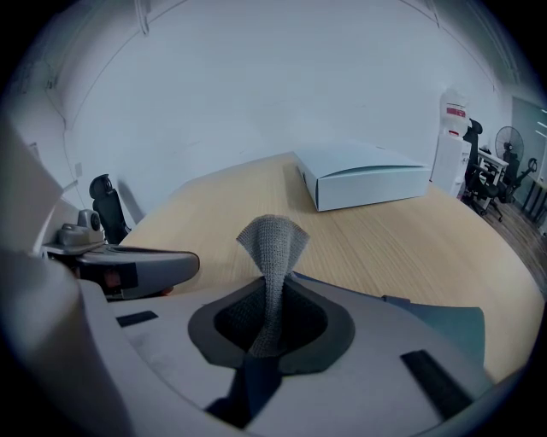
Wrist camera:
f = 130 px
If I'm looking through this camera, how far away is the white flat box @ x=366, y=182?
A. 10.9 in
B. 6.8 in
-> B
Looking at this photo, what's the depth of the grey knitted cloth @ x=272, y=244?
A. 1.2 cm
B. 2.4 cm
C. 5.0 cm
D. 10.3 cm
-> D
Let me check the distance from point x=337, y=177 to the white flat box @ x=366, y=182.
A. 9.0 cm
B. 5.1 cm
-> B
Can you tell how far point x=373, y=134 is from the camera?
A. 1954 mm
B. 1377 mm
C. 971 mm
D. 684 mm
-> D
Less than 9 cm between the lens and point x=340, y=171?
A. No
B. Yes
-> A
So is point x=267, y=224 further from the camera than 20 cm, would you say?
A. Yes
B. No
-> B
